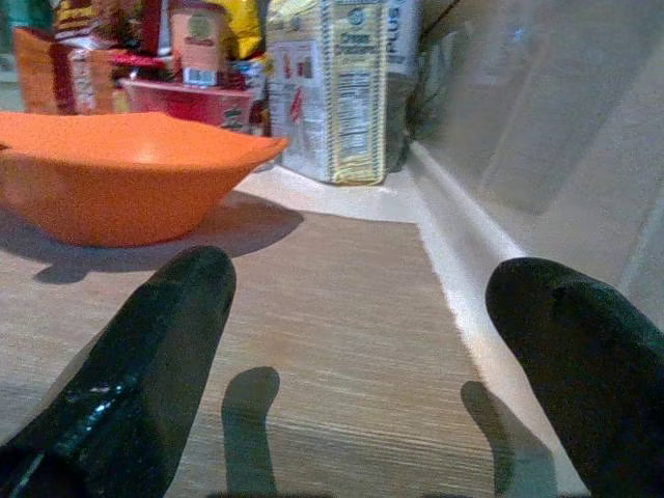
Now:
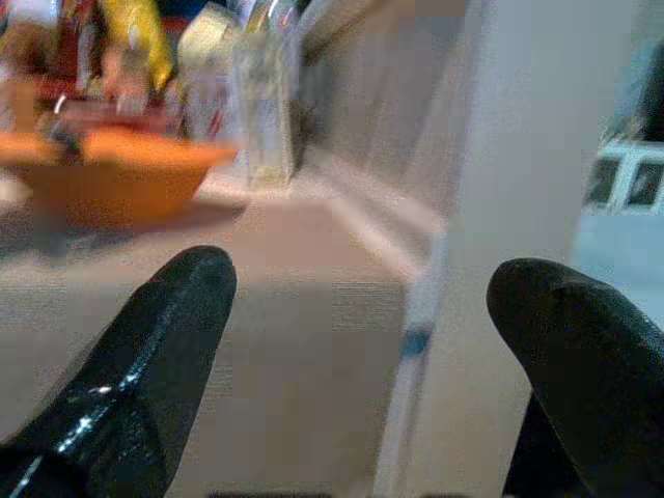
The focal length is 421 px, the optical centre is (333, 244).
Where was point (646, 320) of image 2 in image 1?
on the gripper
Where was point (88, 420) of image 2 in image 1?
on the gripper
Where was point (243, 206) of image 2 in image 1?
[296, 224]
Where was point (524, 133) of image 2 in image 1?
out of view
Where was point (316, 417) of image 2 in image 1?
out of view
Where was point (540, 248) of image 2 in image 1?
out of view
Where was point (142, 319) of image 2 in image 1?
on the gripper
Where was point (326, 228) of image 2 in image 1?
[397, 282]
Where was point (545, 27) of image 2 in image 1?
out of view
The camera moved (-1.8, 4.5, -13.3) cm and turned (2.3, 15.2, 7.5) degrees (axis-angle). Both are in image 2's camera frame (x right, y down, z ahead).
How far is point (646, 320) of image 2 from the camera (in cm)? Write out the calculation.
In image 1: it moves with the camera, so can't triangulate
Depth ≈ 6.8 cm
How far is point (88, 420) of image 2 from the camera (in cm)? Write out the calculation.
In image 1: it moves with the camera, so can't triangulate
Depth ≈ 5.2 cm
